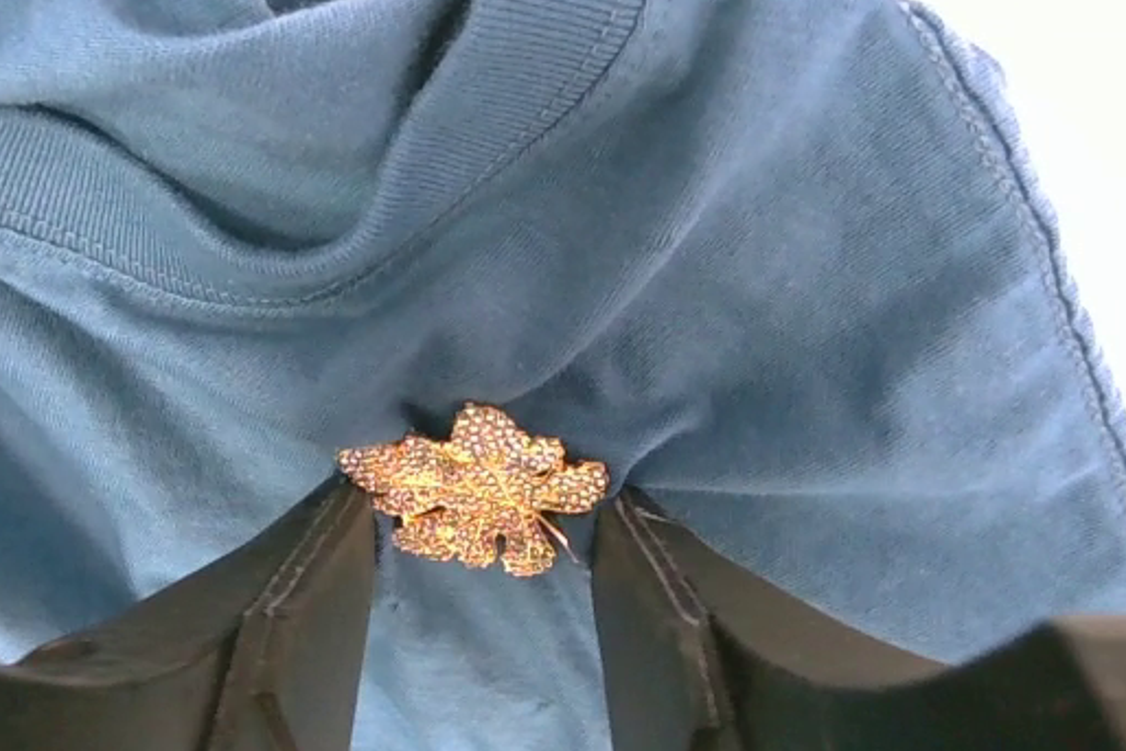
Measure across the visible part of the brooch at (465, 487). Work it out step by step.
True size ≈ 3.5 cm
Edges: (383, 445), (568, 541)
Size in pixels = √((568 - 383)² + (541 - 445)²) = 208 px
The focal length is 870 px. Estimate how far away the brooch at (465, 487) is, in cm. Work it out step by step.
Depth = focal length · true size / size in pixels = 870 · 3.5 / 208 = 14.6 cm
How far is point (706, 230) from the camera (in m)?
0.117
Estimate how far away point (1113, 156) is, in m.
0.117
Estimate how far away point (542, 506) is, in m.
0.135
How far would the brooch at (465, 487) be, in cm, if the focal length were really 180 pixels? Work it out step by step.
Depth = focal length · true size / size in pixels = 180 · 3.5 / 208 = 3.0 cm
